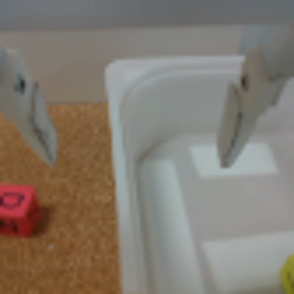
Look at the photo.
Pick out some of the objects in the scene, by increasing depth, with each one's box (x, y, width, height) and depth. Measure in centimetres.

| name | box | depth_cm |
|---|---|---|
| red cube | [0, 186, 42, 52] | 33.5 |
| white plastic bin | [105, 56, 189, 238] | 36.7 |

